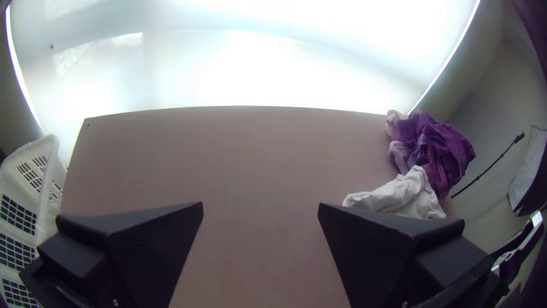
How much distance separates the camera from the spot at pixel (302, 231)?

32.7cm.

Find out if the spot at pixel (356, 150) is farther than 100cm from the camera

No.

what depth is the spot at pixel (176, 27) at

40.1cm.

